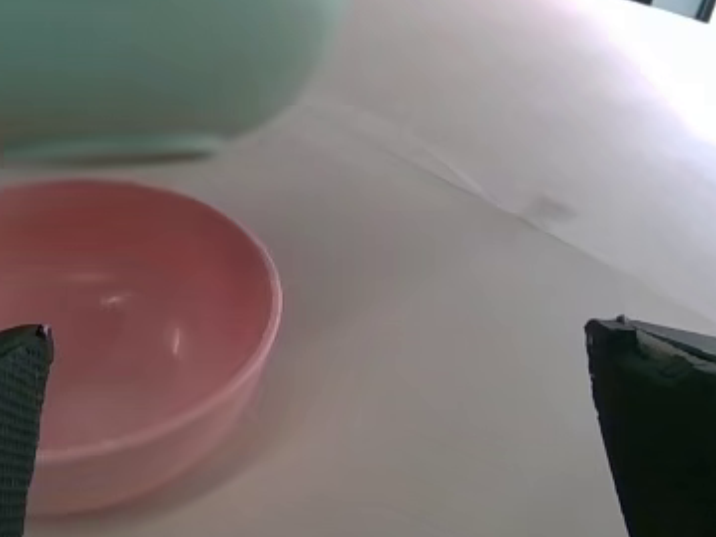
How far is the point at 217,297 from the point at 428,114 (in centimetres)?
25.0

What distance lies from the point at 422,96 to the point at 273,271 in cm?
28.0

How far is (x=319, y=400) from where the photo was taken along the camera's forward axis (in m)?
0.271

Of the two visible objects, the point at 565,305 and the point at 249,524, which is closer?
the point at 249,524

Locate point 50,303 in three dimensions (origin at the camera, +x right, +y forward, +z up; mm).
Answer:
(-111, 272, -13)

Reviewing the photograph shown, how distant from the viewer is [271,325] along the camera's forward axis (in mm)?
228

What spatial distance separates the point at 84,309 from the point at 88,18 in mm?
140

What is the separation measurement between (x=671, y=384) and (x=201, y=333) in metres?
0.201

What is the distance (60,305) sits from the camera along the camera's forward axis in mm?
272

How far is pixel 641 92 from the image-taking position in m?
0.550

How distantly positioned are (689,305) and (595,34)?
0.356 metres

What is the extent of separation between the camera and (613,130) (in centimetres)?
49.1

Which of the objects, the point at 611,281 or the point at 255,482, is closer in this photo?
the point at 255,482

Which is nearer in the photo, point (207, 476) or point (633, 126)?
point (207, 476)

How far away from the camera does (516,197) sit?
1.345 ft

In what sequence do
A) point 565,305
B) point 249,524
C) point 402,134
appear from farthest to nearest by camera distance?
point 402,134, point 565,305, point 249,524

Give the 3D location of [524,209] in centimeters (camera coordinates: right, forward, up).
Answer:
(8.0, 40.1, 2.9)

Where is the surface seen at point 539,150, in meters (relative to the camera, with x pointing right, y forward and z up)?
(0.100, 0.456, 0.066)

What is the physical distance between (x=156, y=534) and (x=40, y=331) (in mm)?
137

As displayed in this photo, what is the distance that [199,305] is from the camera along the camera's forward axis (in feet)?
0.899

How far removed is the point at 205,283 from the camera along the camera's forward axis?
0.275m

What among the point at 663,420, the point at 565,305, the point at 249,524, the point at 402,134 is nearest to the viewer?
the point at 663,420

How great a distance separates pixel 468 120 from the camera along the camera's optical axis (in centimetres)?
47.9
